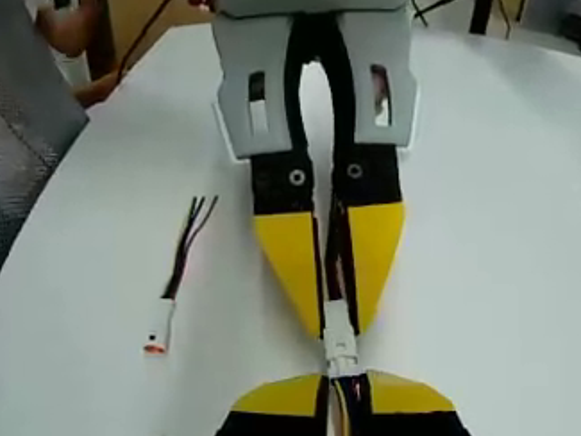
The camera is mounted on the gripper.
Give an estimate of the distance between the white connector @ (338, 351) and pixel (294, 49).
A: 12 centimeters
B: 6 centimeters
Answer:
A
how far away is the white connector @ (338, 351) from the camera in this shot
A: 13 centimeters
B: 26 centimeters
Answer:
A
For pixel (403, 329) and pixel (576, 38), which is farther from the camera?
A: pixel (403, 329)
B: pixel (576, 38)
Answer:
B
Which is nearer to the camera, would you say: pixel (497, 75) or pixel (565, 342)?
A: pixel (497, 75)
B: pixel (565, 342)
Answer:
B
Give me the depth of pixel (294, 49).
A: 29 centimeters
B: 8 centimeters
C: 15 centimeters
D: 4 centimeters
Answer:
C
If I'm looking through this camera, how far away is pixel (220, 402)?
A: 5 centimeters
B: 14 centimeters
C: 9 centimeters
D: 3 centimeters
Answer:
B
How far away from the viewer does pixel (108, 308) sit?
A: 12 centimeters
B: 17 centimeters
C: 8 centimeters
Answer:
B
